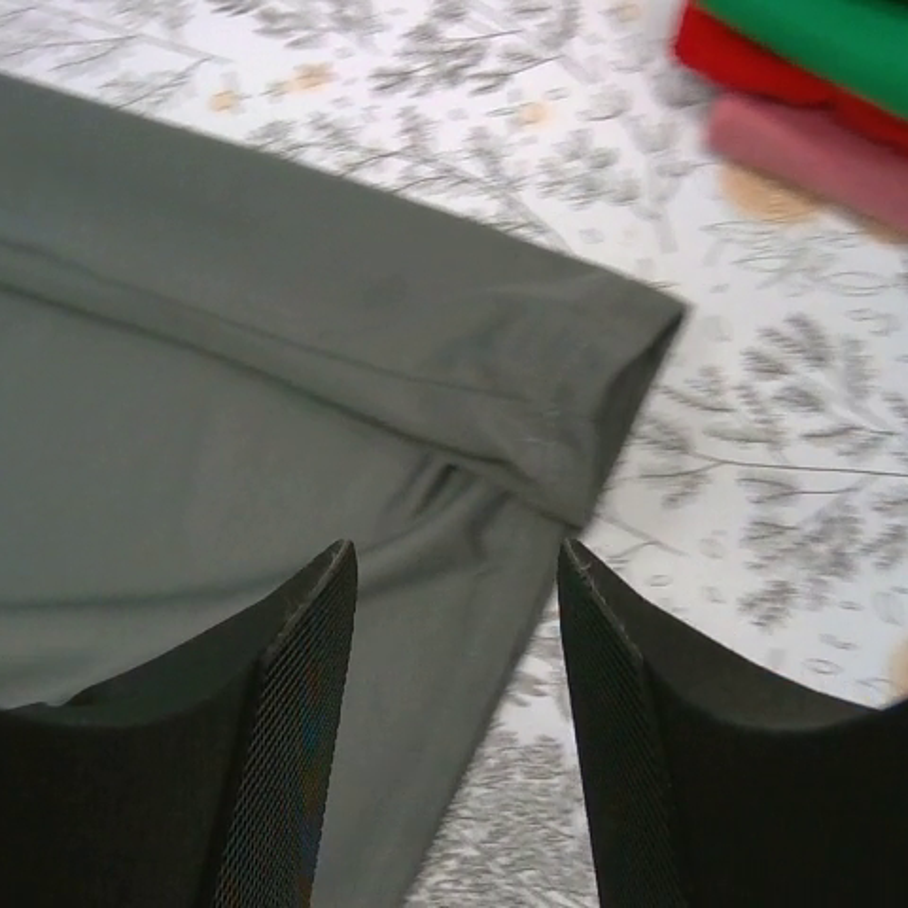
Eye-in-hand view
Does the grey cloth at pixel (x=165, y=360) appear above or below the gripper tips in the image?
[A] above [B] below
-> [A] above
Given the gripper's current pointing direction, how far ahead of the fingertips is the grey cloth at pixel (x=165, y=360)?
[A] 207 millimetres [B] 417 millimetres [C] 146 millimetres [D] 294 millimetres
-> [C] 146 millimetres
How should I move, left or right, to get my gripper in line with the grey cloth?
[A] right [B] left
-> [B] left
